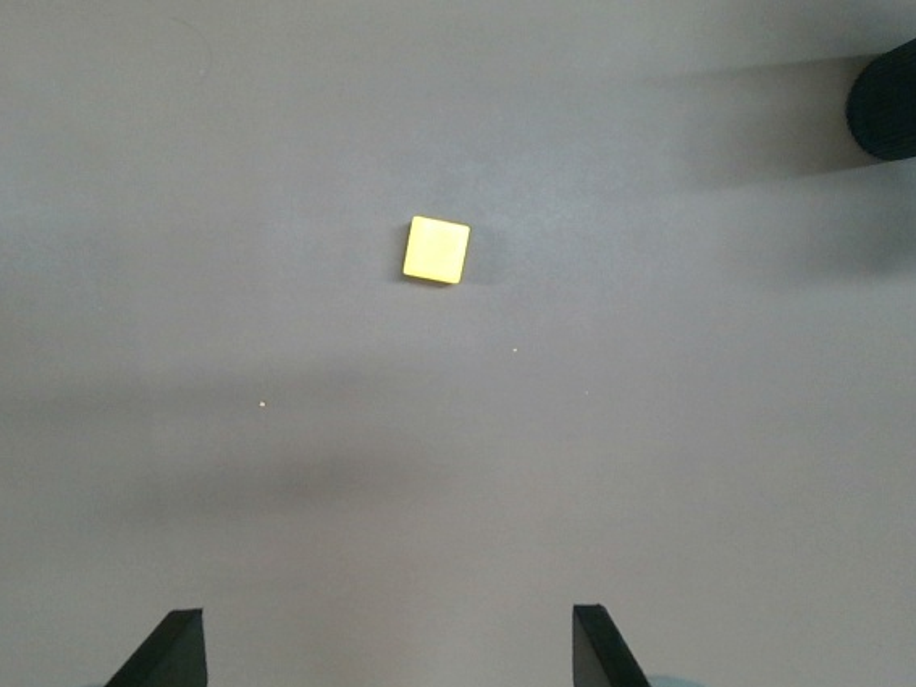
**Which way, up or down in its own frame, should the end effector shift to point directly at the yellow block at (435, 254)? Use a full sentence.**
In the tool frame, the vertical direction toward the yellow block at (435, 254) is up.

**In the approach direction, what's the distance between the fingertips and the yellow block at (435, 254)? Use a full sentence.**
The remaining forward travel before the fingers are even with the yellow block at (435, 254) is 15.4 inches.

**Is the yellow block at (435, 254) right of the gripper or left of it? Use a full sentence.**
From the hand's current position, the yellow block at (435, 254) is to the right.

